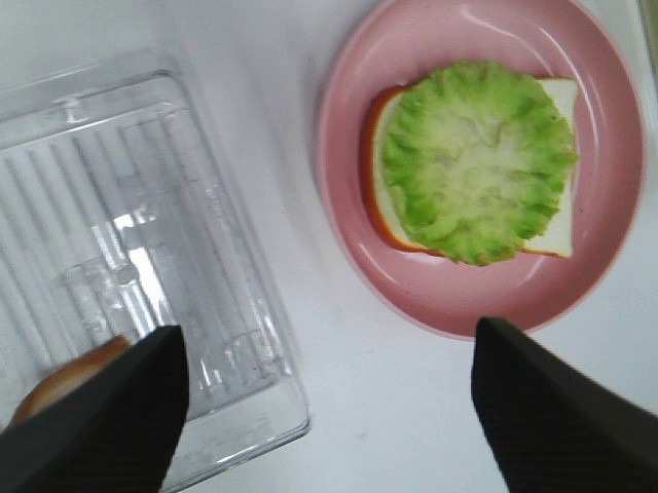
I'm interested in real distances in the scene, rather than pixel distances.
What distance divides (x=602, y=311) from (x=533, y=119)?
0.16 m

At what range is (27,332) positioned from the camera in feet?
0.87

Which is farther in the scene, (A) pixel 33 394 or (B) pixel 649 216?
(B) pixel 649 216

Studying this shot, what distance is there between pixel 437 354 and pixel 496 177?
12.0 centimetres

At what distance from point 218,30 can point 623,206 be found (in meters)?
0.27

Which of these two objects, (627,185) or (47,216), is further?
(627,185)

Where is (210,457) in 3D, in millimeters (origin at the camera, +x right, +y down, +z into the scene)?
(-68, 136, 298)

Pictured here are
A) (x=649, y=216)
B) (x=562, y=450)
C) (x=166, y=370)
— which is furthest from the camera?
(x=649, y=216)

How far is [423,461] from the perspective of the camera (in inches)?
13.20

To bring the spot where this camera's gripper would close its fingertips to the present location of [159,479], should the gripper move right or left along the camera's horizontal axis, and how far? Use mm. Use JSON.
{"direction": "left", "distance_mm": 33}

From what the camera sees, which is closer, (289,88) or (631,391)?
(289,88)

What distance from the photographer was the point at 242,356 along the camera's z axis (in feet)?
0.97

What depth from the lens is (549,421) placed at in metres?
0.09

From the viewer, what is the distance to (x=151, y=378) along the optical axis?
9.7 cm

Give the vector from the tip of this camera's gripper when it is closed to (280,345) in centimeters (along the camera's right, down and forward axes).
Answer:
(-2.8, 4.1, 18.1)

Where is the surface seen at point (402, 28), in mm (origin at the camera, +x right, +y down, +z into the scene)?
(43, -111, 290)

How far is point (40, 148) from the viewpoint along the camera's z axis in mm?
258

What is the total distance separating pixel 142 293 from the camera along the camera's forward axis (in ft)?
0.91

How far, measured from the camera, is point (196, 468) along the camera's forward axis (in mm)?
297

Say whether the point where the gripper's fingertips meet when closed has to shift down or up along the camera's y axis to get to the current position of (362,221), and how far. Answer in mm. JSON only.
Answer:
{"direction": "up", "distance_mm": 33}

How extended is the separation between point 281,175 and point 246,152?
0.92 inches

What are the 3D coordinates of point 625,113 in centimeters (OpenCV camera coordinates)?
(18.4, -6.8, 31.5)

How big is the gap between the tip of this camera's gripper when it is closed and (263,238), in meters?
0.18

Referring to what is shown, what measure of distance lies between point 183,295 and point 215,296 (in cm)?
1.7

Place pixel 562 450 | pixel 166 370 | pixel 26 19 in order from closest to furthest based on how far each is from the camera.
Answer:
pixel 562 450 < pixel 166 370 < pixel 26 19

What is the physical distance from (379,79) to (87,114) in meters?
0.16

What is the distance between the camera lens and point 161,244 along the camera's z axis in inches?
10.95
